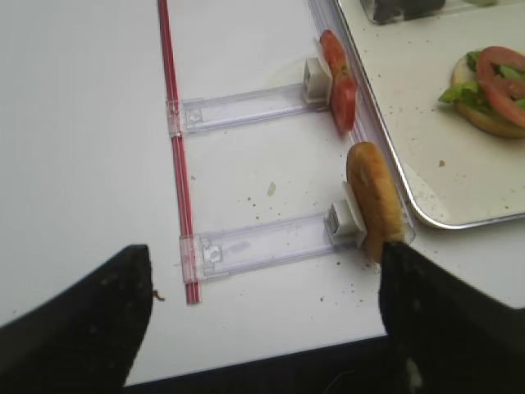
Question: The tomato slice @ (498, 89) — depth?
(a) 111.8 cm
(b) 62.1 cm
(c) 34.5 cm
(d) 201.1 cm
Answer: (c)

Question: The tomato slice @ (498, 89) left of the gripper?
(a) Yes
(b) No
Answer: (b)

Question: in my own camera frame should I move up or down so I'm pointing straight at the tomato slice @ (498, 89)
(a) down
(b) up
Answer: (b)

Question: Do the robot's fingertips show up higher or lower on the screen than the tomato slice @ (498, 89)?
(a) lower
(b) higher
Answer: (a)

